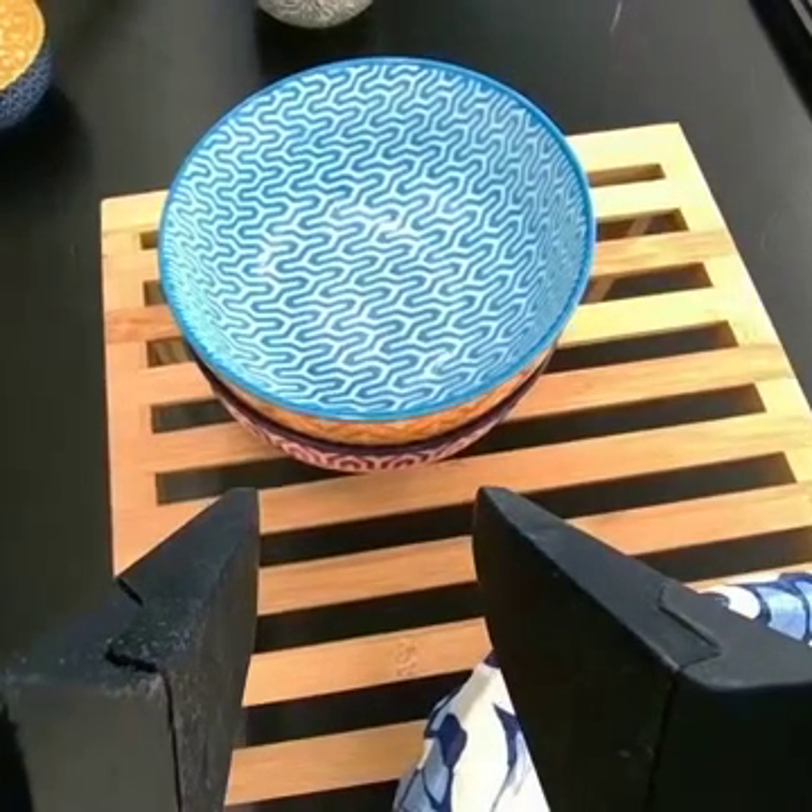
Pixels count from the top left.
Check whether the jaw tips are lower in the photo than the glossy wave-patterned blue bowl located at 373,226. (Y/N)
Y

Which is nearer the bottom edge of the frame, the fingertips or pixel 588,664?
pixel 588,664

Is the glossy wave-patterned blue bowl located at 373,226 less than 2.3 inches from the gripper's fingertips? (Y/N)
N

